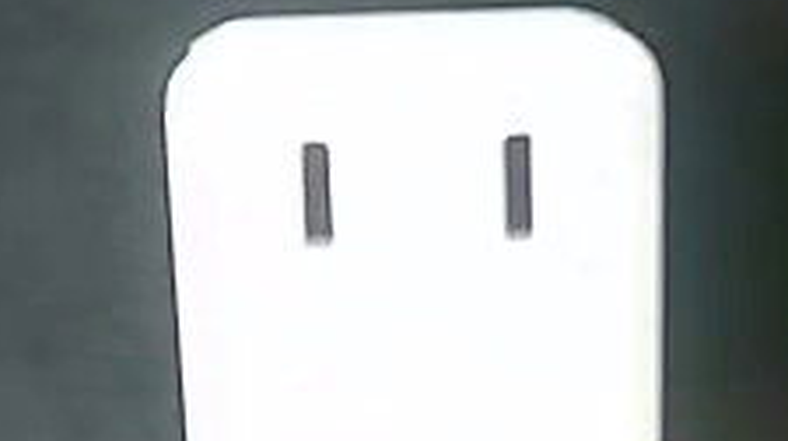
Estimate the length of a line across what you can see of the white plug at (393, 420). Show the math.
True size ~ 3.2 cm
Edges: (187, 420), (656, 420)
Size in the image = 656 - 187 = 469 px
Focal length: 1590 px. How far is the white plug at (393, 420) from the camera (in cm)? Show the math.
Distance = focal length * true size / size in the image = 1590 * 3.2 / 469 = 10.8 cm
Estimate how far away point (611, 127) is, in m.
0.102
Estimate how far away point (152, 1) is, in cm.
16.1
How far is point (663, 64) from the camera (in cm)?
15.0
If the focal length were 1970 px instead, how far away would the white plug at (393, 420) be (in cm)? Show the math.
Distance = focal length * true size / size in the image = 1970 * 3.2 / 469 = 13.4 cm
